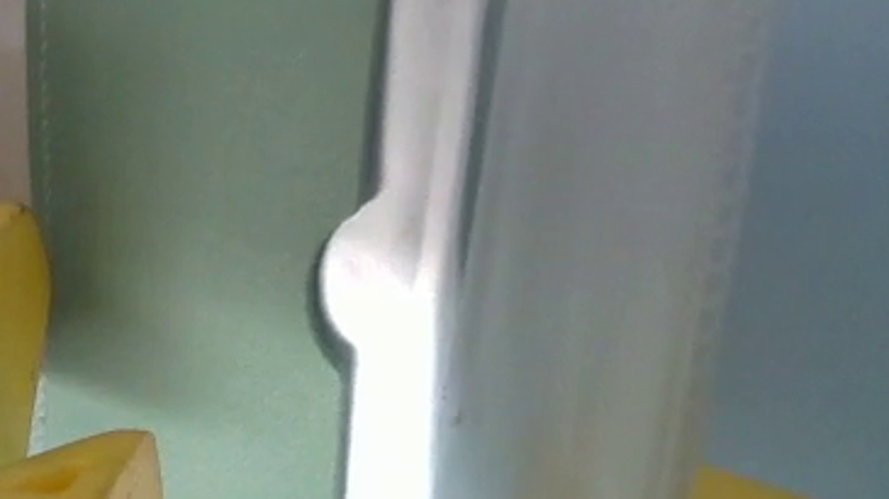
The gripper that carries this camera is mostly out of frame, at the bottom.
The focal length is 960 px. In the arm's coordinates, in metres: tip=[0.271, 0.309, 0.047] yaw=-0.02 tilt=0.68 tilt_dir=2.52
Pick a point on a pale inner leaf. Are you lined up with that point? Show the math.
Pale inner leaf: at (610, 327)
Going straight down, the gripper lands at: (502, 369)
Error right in the image ≈ 0.024 m
Error up in the image ≈ 0.016 m
Image right, in the arm's axes = (cos(yaw), sin(yaw)) = (cos(-0.02), sin(-0.02)) = (1.000, -0.020)
Image up, in the arm's axes = (-sin(yaw), cos(yaw)) = (0.020, 1.000)
Move = error right × image right + error up × image up = 0.024 × (1.000, -0.020) + 0.016 × (0.020, 1.000) = (0.024, 0.016) m
Target = tip + move = (0.271, 0.309) + (0.024, 0.016) = (0.295, 0.325) m
Distance to move = √(0.024² + 0.016²) = 0.029 m
Lined up (within 0.02 m)? 0.029 ≥ 0.02, so no
